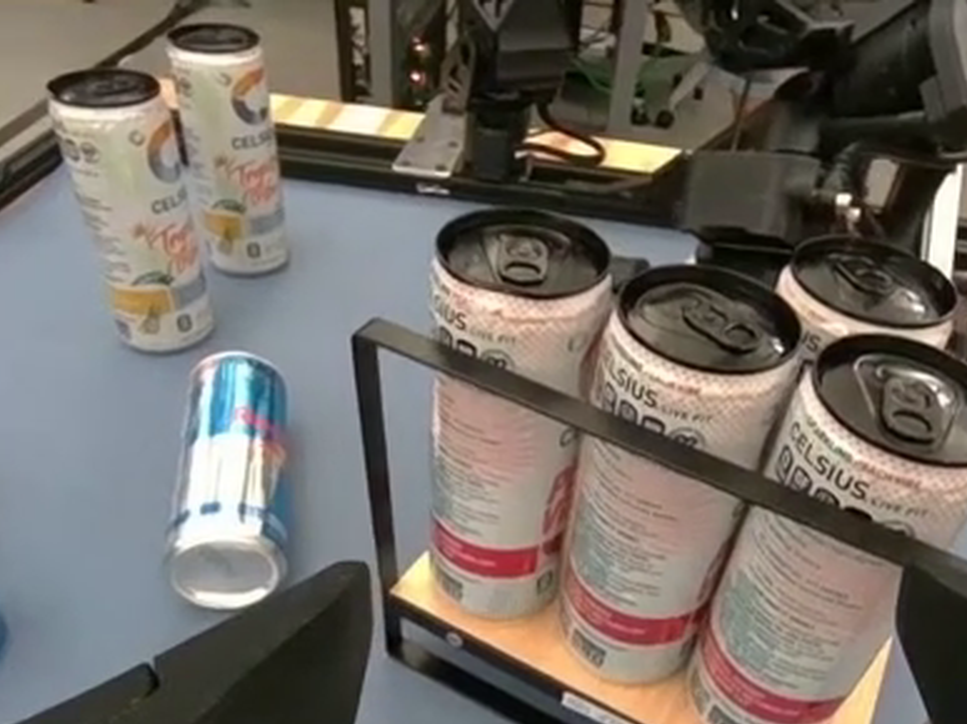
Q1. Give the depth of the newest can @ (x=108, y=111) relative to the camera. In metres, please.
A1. Depth: 0.401 m.

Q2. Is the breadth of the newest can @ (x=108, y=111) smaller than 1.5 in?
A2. no

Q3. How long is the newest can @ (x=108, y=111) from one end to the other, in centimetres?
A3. around 15.7 cm

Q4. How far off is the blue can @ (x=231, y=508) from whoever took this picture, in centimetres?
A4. The depth is 35.6 cm.

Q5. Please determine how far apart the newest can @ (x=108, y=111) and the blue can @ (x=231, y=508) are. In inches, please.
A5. Looks like 8.6 in.

